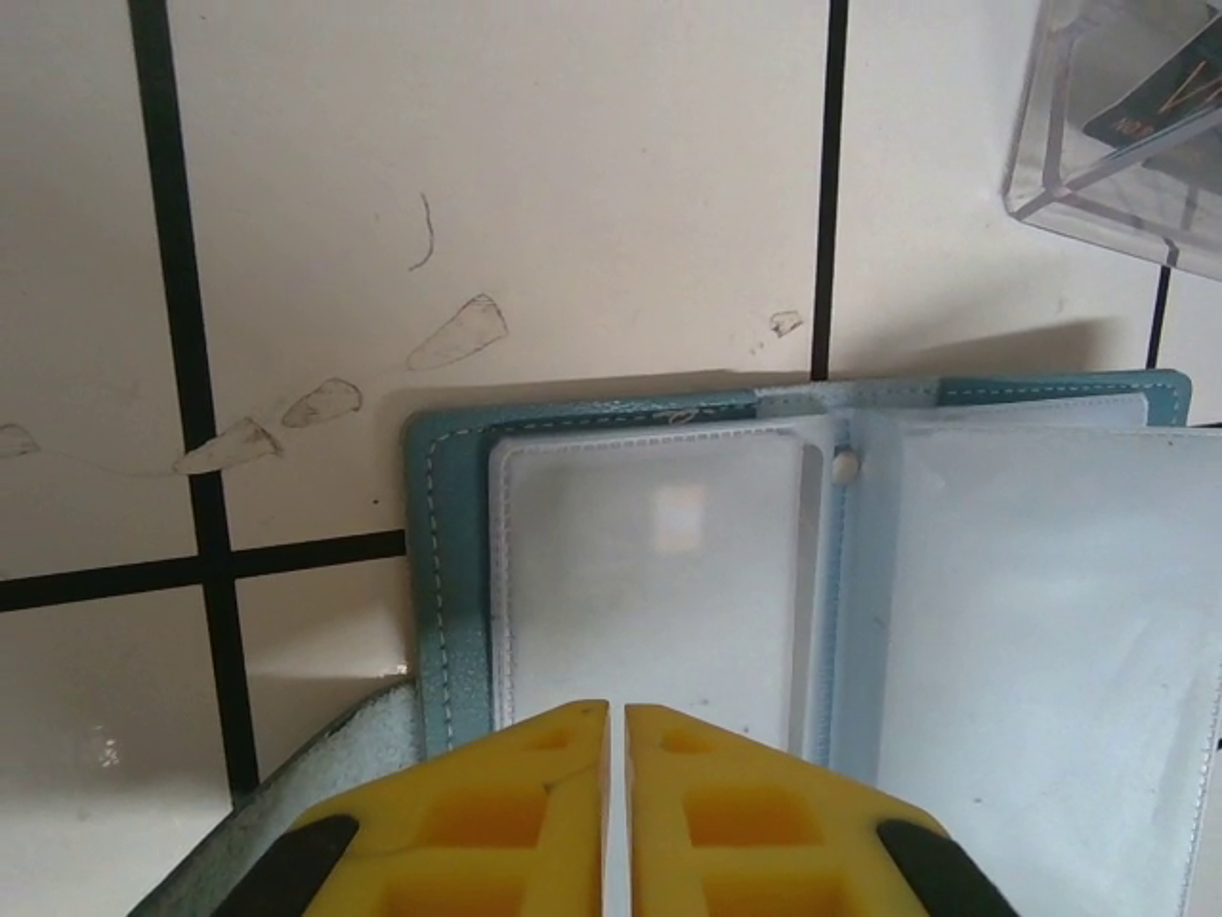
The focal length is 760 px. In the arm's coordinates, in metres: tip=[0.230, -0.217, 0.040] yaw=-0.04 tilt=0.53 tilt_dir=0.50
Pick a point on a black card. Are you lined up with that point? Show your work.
Black card: pixel (1165, 98)
Spot straight below the gripper: (539, 652)
Offset right in the picture ≈ 0.142 m
Offset up in the picture ≈ 0.097 m
Picture right, in the arm's axes = (cos(yaw), sin(yaw)) = (cos(-0.04), sin(-0.04)) = (0.999, -0.040)
Picture up, in the arm's axes = (-sin(yaw), cos(yaw)) = (0.040, 0.999)
Move = offset right × picture right + offset up × picture up = 0.142 × (0.999, -0.040) + 0.097 × (0.040, 0.999) = (0.146, 0.091) m
New position = tip + move = (0.230, -0.217) + (0.146, 0.091) = (0.376, -0.126) m
Distance to move = √(0.146² + 0.091²) = 0.172 m
Lined up (within 0.02 m)? 0.172 ≥ 0.02, so no
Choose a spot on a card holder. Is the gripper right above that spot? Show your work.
Card holder: pixel (1032, 629)
Spot straight below the gripper: (539, 652)
Offset right in the picture ≈ 0.078 m
Offset up in the picture ≈ -0.001 m
Picture right, in the arm's axes = (cos(yaw), sin(yaw)) = (cos(-0.04), sin(-0.04)) = (0.999, -0.040)
Picture up, in the arm's axes = (-sin(yaw), cos(yaw)) = (0.040, 0.999)
Move = offset right × picture right + offset up × picture up = 0.078 × (0.999, -0.040) + (-0.001) × (0.040, 0.999) = (0.078, -0.004) m
New position = tip + move = (0.230, -0.217) + (0.078, -0.004) = (0.308, -0.221) m
Distance to move = √(0.078² + (-0.004)²) = 0.078 m
Lined up (within 0.02 m)? 0.078 ≥ 0.02, so no
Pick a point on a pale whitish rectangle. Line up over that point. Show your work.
Pale whitish rectangle: pixel (650, 564)
Spot straight below the gripper: (539, 652)
Offset right in the picture ≈ 0.019 m
Offset up in the picture ≈ 0.012 m
Picture right, in the arm's axes = (cos(yaw), sin(yaw)) = (cos(-0.04), sin(-0.04)) = (0.999, -0.040)
Picture up, in the arm's axes = (-sin(yaw), cos(yaw)) = (0.040, 0.999)
Move = offset right × picture right + offset up × picture up = 0.019 × (0.999, -0.040) + 0.012 × (0.040, 0.999) = (0.019, 0.011) m
New position = tip + move = (0.230, -0.217) + (0.019, 0.011) = (0.249, -0.206) m
Distance to move = √(0.019² + 0.011²) = 0.022 m
Lined up before moving (within 0.02 m)? 0.022 ≥ 0.02, so no
